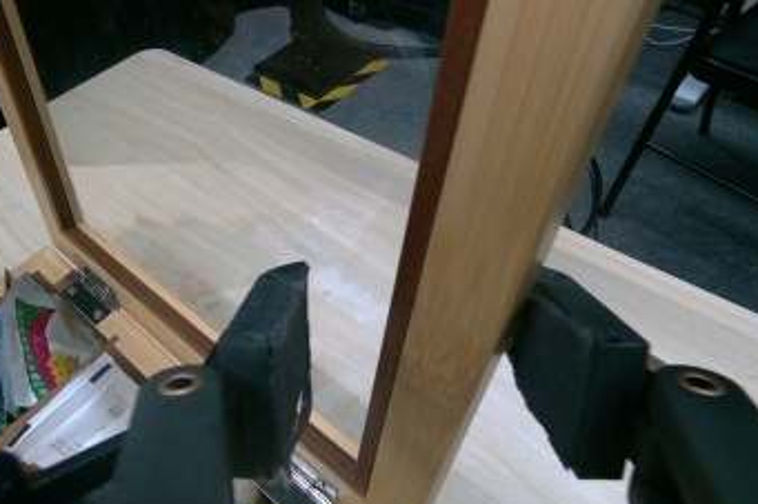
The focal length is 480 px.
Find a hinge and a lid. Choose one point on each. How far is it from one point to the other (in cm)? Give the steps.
Hinge: at (87, 291), depth ~ 23.4 cm
Lid: at (436, 254), depth ~ 8.3 cm
Offset across the image ~ 14.8 cm
Depth offset = 23.4 - 8.3 = 15.1 cm
Total distance = sqrt(offset across the image**2 + depth offset**2) = sqrt(14.8**2 + 15.1**2) = 21.1 cm
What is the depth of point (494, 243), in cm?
6.8
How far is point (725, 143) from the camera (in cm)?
125.0
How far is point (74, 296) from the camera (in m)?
0.232
